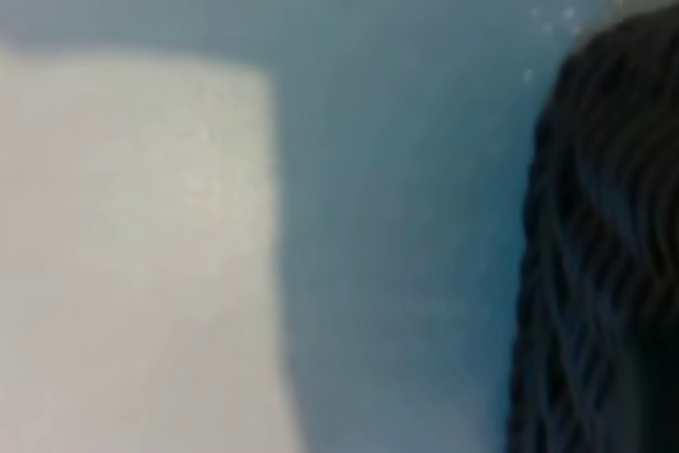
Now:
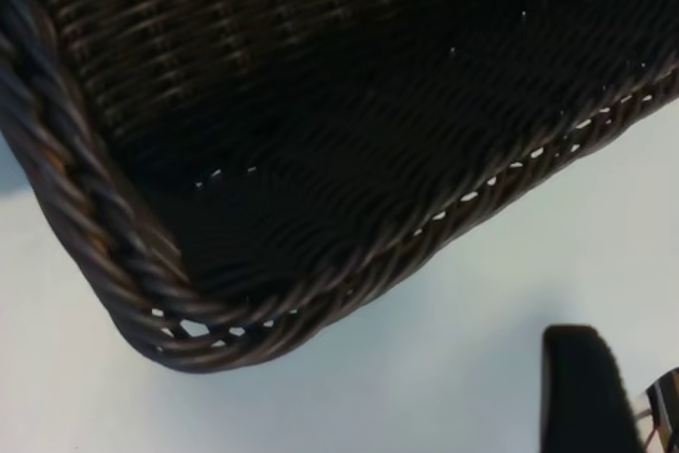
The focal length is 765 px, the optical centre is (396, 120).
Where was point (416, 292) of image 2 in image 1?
out of view
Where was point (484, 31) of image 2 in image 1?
out of view
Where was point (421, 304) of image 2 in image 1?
out of view
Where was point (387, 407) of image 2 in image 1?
out of view
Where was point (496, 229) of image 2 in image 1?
out of view
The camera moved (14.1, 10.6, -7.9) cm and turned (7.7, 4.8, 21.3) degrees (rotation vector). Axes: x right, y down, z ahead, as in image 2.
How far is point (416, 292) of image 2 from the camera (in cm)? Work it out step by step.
Match in image 1: out of view, so can't triangulate
Depth by eye ≈ 31.8 cm
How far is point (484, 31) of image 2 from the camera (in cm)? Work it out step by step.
Match in image 1: out of view, so can't triangulate
Depth by eye ≈ 29.3 cm
